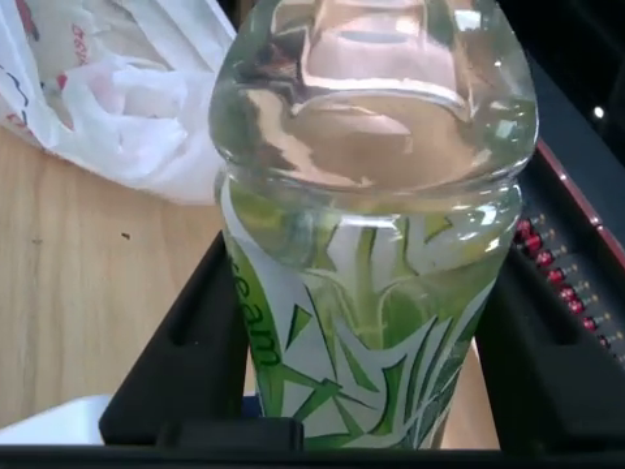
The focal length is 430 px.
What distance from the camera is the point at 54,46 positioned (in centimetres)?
30.4

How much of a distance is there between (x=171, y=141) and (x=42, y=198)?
0.263 feet

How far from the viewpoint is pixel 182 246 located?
33.0cm

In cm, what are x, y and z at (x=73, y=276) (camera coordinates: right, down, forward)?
(-12.7, 2.3, 23.0)

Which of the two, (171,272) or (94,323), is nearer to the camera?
(94,323)

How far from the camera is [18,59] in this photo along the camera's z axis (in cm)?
21.2

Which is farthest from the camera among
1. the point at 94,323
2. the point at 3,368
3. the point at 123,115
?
the point at 123,115

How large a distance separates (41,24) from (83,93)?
0.249ft

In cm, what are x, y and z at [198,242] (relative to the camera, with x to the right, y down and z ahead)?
(-9.4, 0.7, 35.4)

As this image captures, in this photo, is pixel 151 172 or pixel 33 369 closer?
pixel 33 369

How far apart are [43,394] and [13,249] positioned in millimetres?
71

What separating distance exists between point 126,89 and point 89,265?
0.138 metres

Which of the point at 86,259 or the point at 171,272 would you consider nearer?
the point at 86,259

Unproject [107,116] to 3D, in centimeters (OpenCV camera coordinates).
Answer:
(-12.8, -7.4, 26.9)

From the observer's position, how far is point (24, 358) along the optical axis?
0.187m

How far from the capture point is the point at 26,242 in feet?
0.707

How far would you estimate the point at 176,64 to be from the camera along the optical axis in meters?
0.352

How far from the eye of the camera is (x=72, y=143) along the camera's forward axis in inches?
8.32

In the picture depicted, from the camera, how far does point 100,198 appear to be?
279mm

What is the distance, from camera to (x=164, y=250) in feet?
1.012

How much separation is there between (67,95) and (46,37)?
0.069 m

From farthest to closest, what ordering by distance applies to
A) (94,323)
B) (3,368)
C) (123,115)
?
(123,115)
(94,323)
(3,368)

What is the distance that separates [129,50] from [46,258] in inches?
9.47
